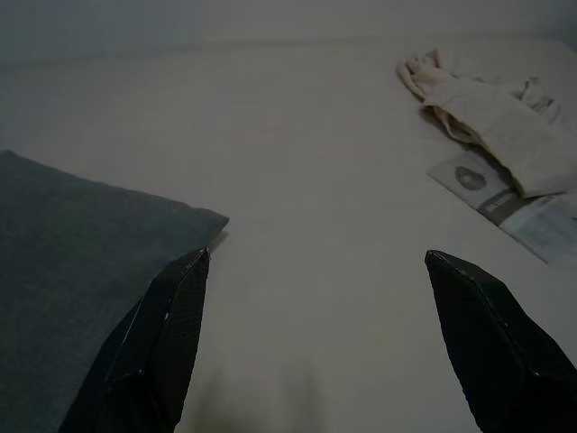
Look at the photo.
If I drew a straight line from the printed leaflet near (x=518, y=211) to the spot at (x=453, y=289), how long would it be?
~49.8 centimeters

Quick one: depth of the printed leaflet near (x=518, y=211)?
~50.9 centimeters

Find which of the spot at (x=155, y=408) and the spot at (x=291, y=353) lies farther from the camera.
The spot at (x=291, y=353)

